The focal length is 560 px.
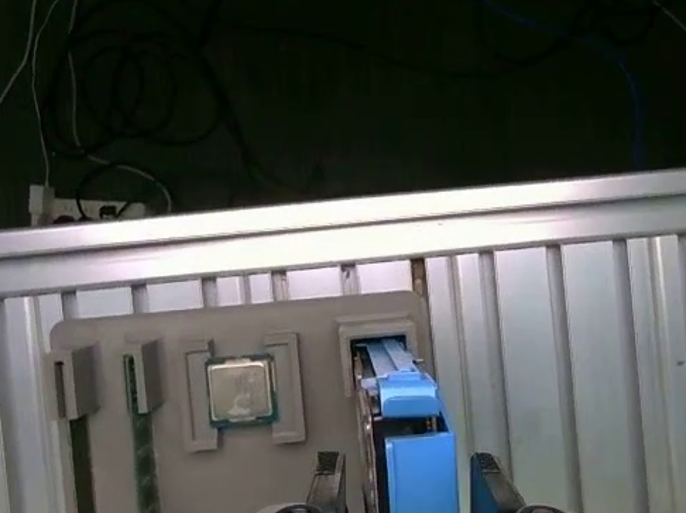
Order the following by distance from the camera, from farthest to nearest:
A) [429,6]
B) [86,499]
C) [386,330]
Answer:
[429,6], [86,499], [386,330]

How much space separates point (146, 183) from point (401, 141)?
53.3 cm

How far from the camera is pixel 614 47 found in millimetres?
1137

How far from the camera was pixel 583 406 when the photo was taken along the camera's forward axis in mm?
316

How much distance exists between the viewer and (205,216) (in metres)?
0.32

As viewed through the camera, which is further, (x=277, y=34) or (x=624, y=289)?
(x=277, y=34)

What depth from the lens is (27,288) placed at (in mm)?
324

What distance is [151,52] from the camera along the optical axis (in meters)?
1.17

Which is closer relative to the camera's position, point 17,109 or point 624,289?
point 624,289

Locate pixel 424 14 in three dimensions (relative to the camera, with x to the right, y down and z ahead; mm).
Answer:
(169, -502, 1148)

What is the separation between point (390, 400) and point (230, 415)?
0.536 feet

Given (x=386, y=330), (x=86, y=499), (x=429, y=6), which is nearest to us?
(x=386, y=330)

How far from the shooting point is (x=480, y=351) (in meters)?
0.32

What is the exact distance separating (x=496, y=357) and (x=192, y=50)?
1.06 m

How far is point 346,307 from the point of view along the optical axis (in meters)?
0.31

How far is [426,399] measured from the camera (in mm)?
160

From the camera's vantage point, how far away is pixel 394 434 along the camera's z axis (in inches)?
6.43

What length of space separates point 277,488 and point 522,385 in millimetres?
151

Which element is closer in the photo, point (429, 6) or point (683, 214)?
point (683, 214)

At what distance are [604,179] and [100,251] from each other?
0.961 ft

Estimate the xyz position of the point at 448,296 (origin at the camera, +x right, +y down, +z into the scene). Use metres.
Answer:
(0.061, 0.023, 0.319)

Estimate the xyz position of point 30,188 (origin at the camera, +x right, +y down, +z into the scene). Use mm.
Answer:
(-644, -141, 1187)

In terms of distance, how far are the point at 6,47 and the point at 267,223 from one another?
3.828 feet
